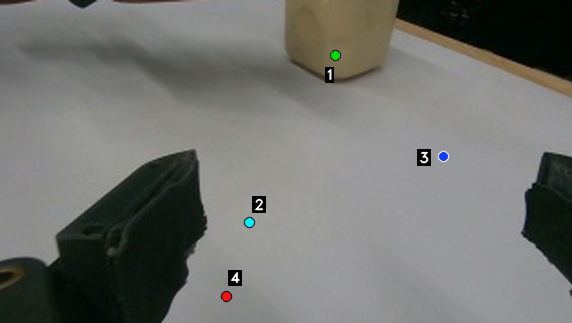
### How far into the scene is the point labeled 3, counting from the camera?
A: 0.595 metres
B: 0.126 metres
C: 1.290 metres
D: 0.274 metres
D: 0.274 metres

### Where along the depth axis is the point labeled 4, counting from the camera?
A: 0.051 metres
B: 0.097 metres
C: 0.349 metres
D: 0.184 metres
D: 0.184 metres

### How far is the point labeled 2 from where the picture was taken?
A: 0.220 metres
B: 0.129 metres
A: 0.220 metres

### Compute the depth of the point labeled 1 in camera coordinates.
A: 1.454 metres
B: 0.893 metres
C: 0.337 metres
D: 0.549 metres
C: 0.337 metres

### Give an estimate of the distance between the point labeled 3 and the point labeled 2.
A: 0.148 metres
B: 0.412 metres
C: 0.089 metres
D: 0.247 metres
A: 0.148 metres

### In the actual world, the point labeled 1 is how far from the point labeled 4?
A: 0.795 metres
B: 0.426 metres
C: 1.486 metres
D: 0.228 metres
D: 0.228 metres

